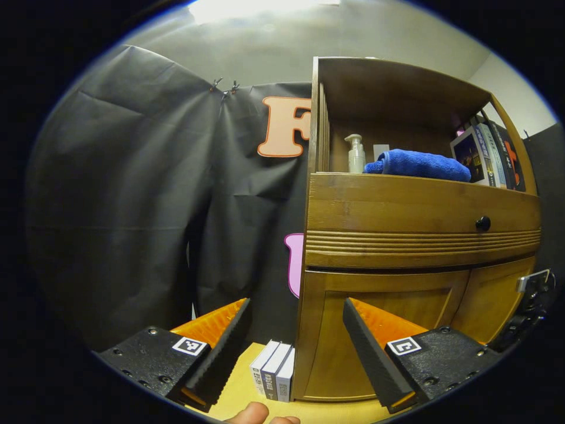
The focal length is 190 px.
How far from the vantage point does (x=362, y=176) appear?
230mm

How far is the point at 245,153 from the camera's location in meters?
0.676

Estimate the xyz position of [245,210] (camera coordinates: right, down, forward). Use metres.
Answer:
(-0.126, -0.006, 0.626)

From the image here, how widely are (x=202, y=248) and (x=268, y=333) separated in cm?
44.7

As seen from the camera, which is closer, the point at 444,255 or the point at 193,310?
the point at 444,255

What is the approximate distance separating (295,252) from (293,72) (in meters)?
0.927

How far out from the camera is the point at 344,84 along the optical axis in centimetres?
41.4

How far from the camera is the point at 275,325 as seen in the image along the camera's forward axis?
58.7 centimetres

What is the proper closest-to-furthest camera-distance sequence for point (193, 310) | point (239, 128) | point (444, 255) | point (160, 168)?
point (444, 255)
point (160, 168)
point (193, 310)
point (239, 128)

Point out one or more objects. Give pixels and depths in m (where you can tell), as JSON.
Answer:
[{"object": "pump bottle", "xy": [356, 154], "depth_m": 0.455}, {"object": "blue towel", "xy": [420, 163], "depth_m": 0.230}, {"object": "dark knob", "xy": [482, 222]}, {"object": "wooden shoe cabinet", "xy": [423, 206], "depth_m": 0.199}]

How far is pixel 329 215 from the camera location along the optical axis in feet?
0.791

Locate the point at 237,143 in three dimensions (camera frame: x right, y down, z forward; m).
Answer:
(-0.180, -0.300, 0.680)

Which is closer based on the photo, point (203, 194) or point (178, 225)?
point (178, 225)

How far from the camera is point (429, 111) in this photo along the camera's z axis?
1.322ft

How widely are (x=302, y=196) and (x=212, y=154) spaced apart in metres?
0.371

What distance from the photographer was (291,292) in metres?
0.587

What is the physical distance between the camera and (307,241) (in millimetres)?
247

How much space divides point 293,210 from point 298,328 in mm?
421
